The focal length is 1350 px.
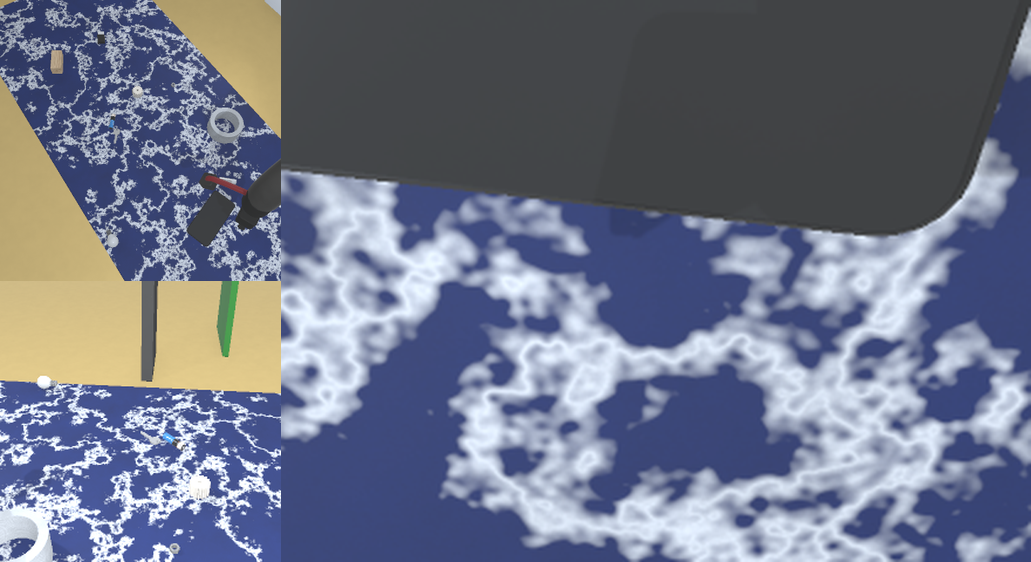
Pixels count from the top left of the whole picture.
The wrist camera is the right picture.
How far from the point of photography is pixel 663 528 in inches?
8.21

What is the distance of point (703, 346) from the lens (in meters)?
0.186

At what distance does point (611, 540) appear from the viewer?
8.28 inches

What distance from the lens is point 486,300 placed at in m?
0.181

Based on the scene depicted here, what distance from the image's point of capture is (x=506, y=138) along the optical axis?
0.514 feet

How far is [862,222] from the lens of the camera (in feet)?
0.537

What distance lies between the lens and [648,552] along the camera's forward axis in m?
0.212
